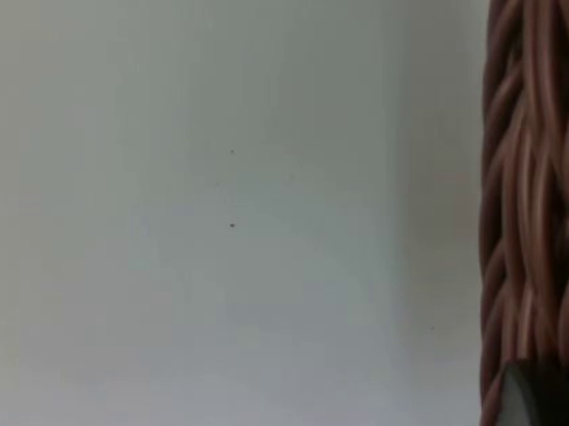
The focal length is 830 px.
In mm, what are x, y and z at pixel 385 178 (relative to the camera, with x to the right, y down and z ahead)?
(39, -13, 320)

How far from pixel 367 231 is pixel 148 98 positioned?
0.099 meters

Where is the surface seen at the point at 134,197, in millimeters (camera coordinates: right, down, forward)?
(-51, -5, 280)

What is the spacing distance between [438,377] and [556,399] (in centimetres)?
24.3

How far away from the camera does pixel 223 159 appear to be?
0.292 meters

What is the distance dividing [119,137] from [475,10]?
14.8cm

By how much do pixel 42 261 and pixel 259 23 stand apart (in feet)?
0.360

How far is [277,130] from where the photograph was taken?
0.299 meters

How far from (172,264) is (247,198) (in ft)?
0.116

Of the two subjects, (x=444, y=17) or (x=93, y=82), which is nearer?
(x=93, y=82)

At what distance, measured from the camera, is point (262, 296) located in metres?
0.304

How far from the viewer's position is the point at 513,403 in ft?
0.346

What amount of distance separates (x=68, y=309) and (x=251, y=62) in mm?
105

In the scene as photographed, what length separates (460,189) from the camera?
334 mm

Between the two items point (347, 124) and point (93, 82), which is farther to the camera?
point (347, 124)

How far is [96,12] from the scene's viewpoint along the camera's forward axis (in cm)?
26.8

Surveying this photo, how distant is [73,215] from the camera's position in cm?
27.3

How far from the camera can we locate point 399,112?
1.045 feet

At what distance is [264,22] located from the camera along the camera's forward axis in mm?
292

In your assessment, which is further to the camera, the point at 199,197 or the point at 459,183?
the point at 459,183

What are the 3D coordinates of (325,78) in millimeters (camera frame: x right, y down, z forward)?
(15, -49, 304)
